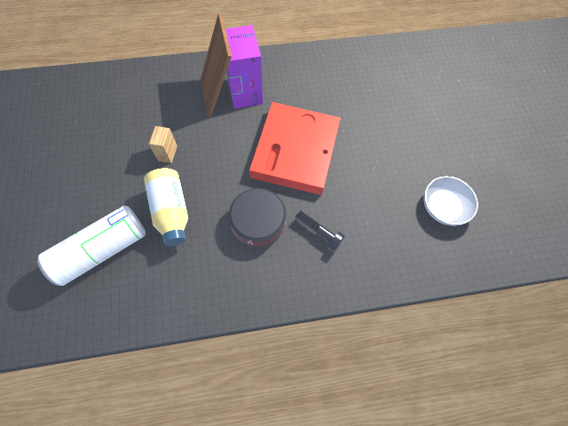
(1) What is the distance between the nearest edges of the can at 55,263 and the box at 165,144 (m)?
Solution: 0.10
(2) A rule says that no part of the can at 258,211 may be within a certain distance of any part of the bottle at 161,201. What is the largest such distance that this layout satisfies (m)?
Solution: 0.06
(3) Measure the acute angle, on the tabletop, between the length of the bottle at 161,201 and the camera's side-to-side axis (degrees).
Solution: 73
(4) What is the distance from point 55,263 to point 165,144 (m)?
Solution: 0.22
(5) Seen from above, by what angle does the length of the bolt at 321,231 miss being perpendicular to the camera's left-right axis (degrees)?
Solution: 57
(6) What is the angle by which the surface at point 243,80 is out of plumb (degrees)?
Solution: 0
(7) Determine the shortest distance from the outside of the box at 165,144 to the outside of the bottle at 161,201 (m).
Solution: 0.04
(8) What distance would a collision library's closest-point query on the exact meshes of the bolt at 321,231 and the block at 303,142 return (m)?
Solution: 0.04
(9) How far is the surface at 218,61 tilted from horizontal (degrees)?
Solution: 69
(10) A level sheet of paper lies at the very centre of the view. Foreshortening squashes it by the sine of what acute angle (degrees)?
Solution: 68
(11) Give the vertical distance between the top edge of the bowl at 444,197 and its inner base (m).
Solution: 0.02
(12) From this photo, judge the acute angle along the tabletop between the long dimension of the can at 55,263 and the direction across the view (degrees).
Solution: 36
